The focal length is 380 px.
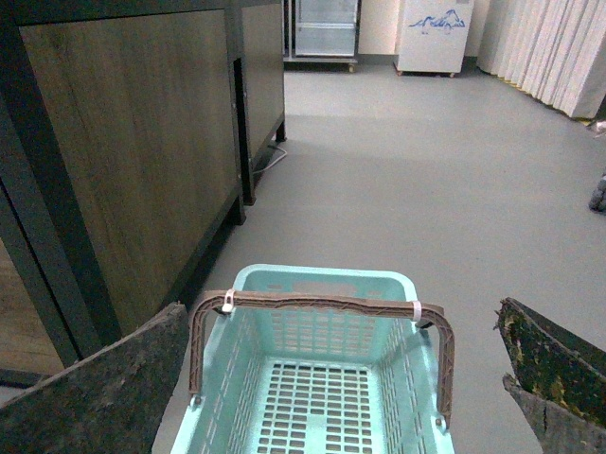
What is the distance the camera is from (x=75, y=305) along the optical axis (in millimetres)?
462

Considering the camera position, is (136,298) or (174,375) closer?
(174,375)

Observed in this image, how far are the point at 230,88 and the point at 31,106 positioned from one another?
0.675 metres

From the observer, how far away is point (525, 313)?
0.288ft

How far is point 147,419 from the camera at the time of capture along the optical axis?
8.1 cm

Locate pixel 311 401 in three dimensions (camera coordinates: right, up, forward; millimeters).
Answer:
(16, -285, 633)

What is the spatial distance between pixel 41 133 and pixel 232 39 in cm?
70.0

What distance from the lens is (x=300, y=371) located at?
677mm

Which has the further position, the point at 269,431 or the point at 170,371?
the point at 269,431

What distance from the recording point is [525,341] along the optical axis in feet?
0.287

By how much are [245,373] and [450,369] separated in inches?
12.22

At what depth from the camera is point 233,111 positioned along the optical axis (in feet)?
3.326

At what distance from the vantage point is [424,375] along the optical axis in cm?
45.0

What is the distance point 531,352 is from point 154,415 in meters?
0.087

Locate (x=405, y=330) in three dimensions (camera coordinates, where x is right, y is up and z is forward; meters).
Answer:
(0.152, -0.145, 0.554)

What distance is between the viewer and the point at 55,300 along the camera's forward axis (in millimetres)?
464

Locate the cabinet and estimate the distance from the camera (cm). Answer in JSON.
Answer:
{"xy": [132, 142], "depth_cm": 53.7}

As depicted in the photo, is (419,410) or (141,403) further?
(419,410)
